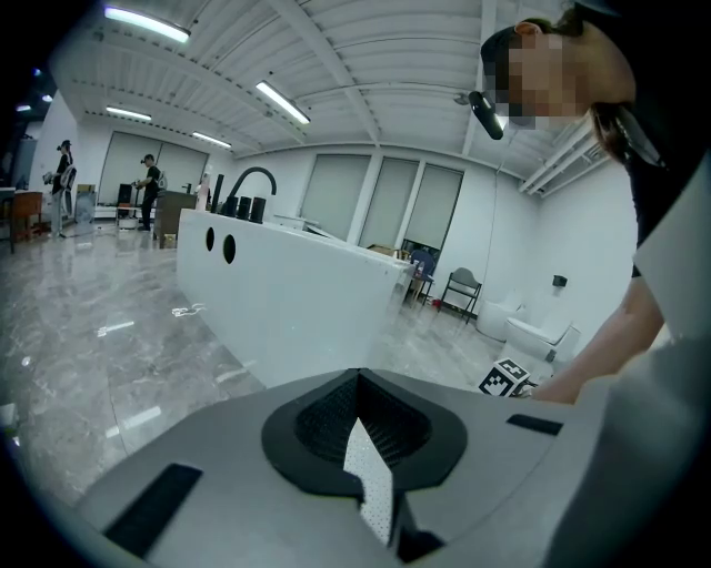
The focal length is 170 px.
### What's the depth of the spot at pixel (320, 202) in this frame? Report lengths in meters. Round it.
3.77 meters

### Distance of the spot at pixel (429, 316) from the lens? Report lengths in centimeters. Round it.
211 centimeters

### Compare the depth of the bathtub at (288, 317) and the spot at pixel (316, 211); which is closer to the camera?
the bathtub at (288, 317)

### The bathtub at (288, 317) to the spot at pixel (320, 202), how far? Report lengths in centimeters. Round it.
399 centimeters

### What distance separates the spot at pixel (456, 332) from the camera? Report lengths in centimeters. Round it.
182 centimeters

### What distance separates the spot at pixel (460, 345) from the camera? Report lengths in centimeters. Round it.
148 centimeters

